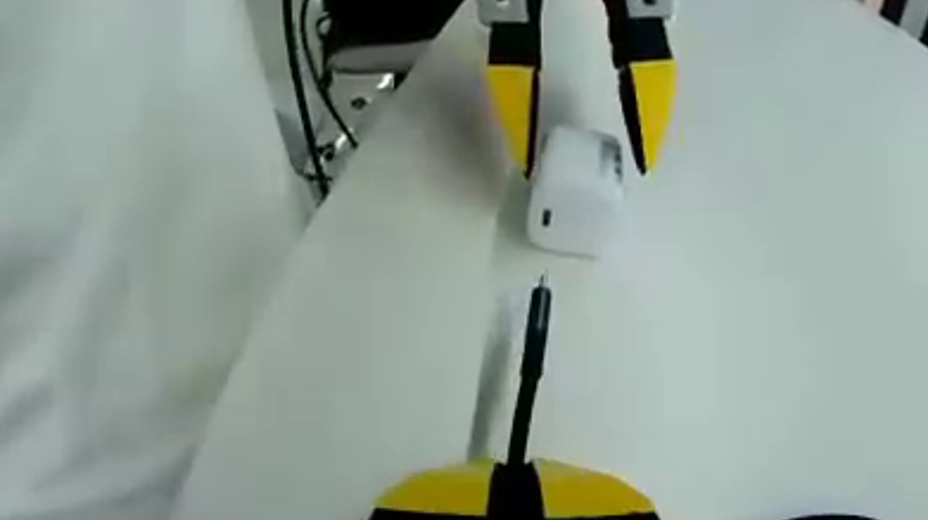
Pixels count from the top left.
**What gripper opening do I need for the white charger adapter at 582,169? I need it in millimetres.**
36 mm.

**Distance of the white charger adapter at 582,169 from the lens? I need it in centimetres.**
19.5 cm.

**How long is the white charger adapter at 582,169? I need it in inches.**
2.0 in.

